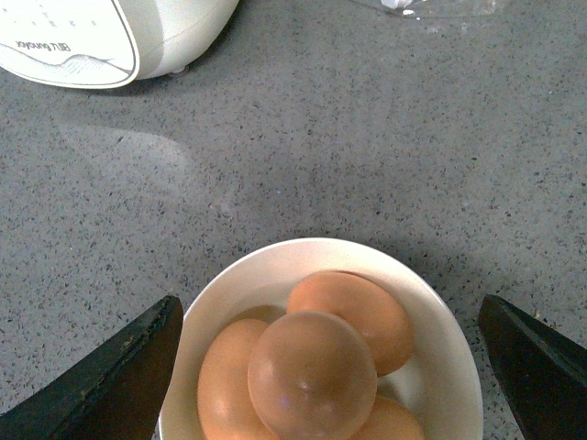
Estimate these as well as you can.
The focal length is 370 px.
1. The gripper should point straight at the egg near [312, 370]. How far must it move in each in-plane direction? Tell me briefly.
About 0.3 cm to the left and 1.8 cm down.
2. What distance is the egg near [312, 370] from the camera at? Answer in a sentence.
The egg near [312, 370] sits about 10.3 cm away.
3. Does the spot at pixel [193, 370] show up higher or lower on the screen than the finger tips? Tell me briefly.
The spot at pixel [193, 370] is lower in the image.
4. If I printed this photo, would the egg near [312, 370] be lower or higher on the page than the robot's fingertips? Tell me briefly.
In the photo, the egg near [312, 370] appears lower than the robot's fingertips.
